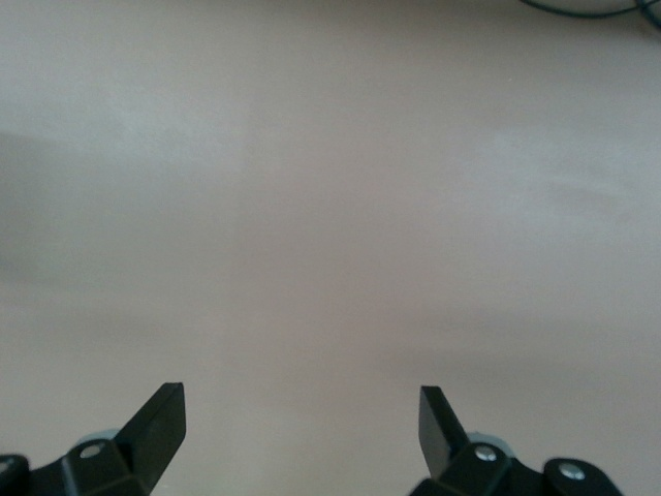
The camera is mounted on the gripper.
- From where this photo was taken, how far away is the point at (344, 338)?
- 0.586 m.
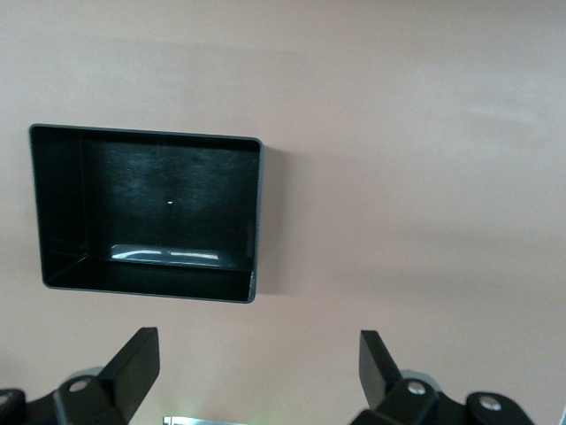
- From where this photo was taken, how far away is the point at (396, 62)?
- 0.500 m.
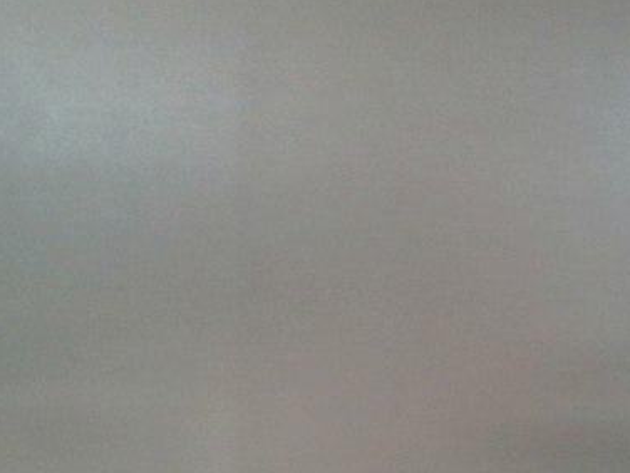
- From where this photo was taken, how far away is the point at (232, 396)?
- 0.575 m.
